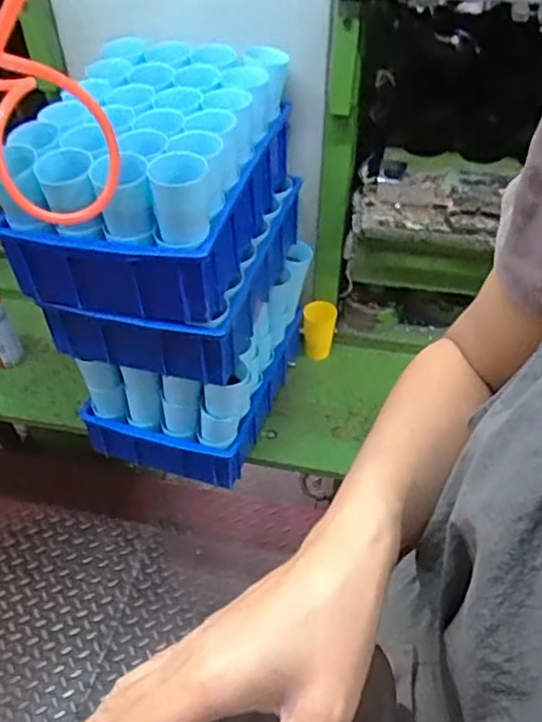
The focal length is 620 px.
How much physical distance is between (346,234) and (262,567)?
71.0 cm

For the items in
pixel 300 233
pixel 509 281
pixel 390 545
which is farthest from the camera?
pixel 300 233

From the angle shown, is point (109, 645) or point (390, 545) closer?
point (390, 545)

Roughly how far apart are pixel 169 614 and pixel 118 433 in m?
0.505

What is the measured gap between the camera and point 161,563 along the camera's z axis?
4.344 ft

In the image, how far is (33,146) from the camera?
2.351ft

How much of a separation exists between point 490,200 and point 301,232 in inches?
11.51

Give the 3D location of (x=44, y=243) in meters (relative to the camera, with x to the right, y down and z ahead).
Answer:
(-0.255, -0.127, 0.718)

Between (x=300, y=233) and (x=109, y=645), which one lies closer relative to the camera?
(x=300, y=233)

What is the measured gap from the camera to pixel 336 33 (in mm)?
865

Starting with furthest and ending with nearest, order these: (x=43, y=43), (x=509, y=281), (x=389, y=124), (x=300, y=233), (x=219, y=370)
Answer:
(x=389, y=124), (x=300, y=233), (x=43, y=43), (x=219, y=370), (x=509, y=281)

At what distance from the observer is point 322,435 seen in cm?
107.5

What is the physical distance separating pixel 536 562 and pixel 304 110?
86.4cm

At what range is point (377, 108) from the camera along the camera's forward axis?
4.081 feet

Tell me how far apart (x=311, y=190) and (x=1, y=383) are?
2.148ft

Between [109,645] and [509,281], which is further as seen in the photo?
[109,645]

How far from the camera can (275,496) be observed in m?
1.626

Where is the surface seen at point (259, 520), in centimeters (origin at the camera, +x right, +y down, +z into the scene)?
(-2.7, 36.8, 138.7)

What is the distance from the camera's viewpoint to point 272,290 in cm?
99.1

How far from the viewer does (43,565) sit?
131.9cm

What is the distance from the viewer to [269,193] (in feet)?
3.041

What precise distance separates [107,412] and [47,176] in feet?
1.285

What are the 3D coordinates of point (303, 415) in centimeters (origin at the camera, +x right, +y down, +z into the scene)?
(5.7, 10.2, 110.8)
